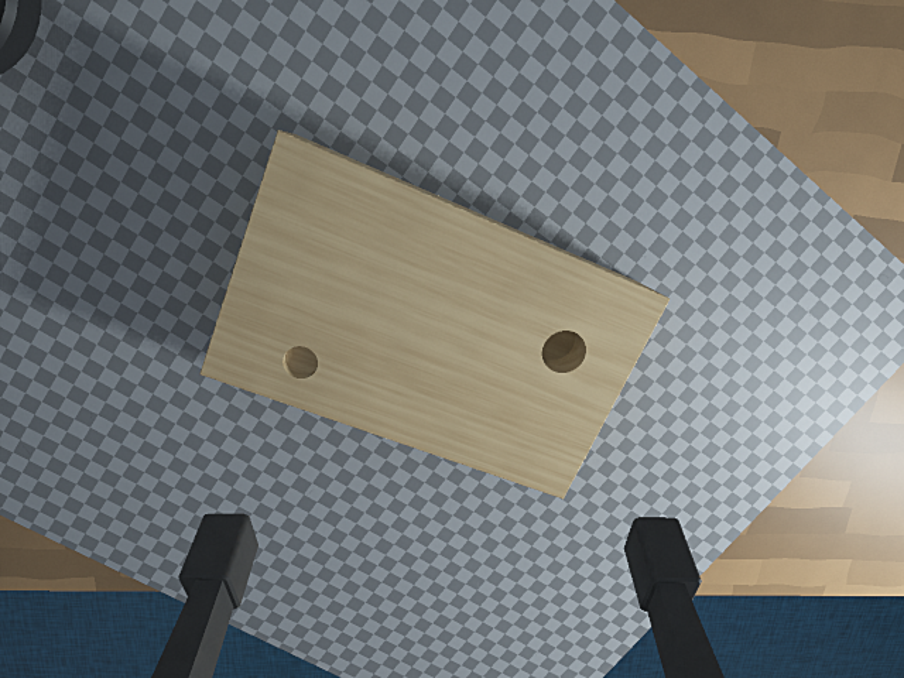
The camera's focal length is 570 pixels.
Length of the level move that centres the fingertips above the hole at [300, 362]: 66 mm
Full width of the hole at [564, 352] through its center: 24 mm
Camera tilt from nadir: 18°
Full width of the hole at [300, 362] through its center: 18 mm
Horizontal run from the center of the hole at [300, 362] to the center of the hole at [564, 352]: 136 mm
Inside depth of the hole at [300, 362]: 6 mm
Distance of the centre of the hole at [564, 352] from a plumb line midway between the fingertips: 75 mm
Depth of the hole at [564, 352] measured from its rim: 21 mm
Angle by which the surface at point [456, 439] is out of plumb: 90°
